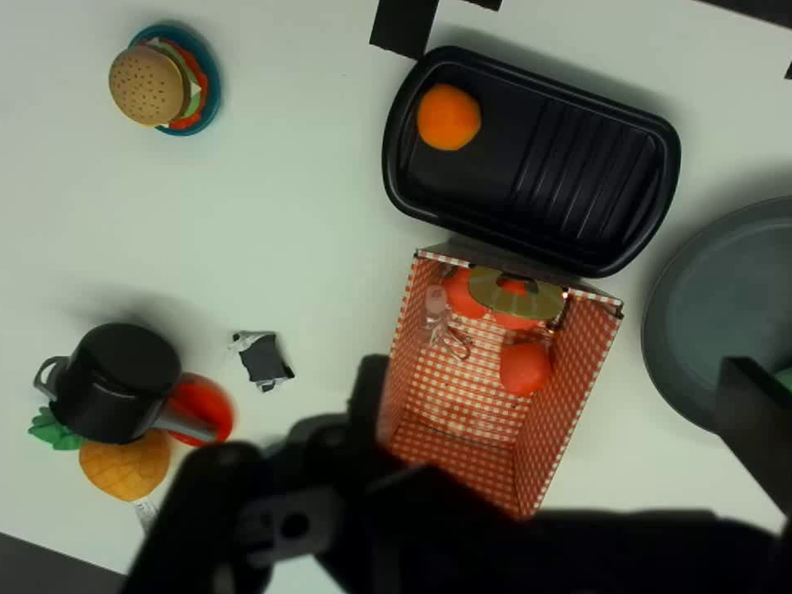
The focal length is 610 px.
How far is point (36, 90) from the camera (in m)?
0.600
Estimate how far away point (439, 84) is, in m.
0.520
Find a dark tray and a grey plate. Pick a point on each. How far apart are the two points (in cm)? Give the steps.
Dark tray: pixel (553, 188), depth ≈ 55.7 cm
Grey plate: pixel (748, 295), depth ≈ 57.0 cm
Offset in the image plane ≈ 21.1 cm
Depth offset = 57.0 - 55.7 = 1.3 cm
Distance = sqrt(offset in the image plane^2 + depth offset^2) = sqrt(21.1^2 + 1.3^2) = 21.1 cm
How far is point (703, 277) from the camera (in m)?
0.569
